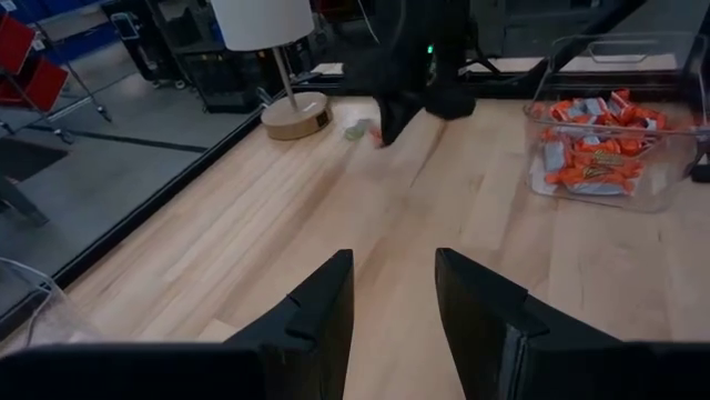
Is the spot at pixel <153, 261> nearer the camera than the spot at pixel <416, 30> is? -> No.
I'm checking: the spot at pixel <194, 126> further than 4 metres from the camera? -> No.
Depth estimate for the spot at pixel <120, 192>, please. Report lengths in metres. -> It's roughly 2.372 metres from the lens.
